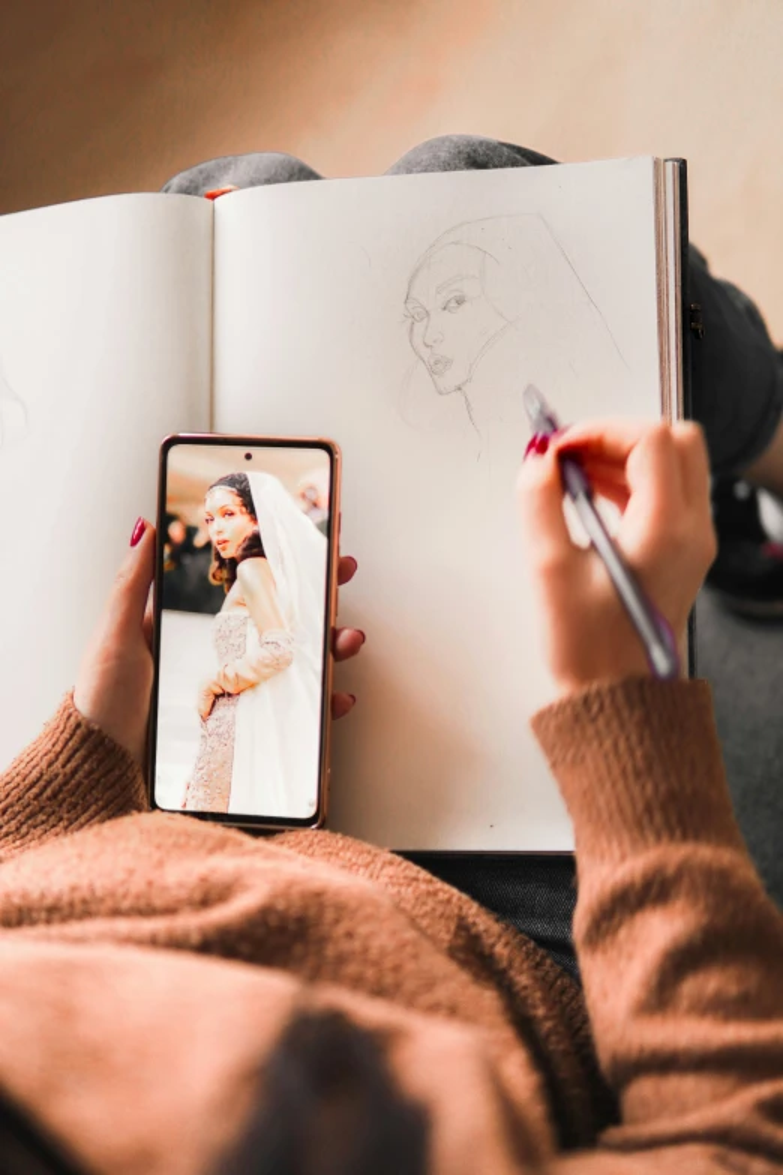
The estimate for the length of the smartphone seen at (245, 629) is 157 mm.
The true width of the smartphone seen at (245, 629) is 71 mm.
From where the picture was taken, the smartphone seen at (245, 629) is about 597 mm away.
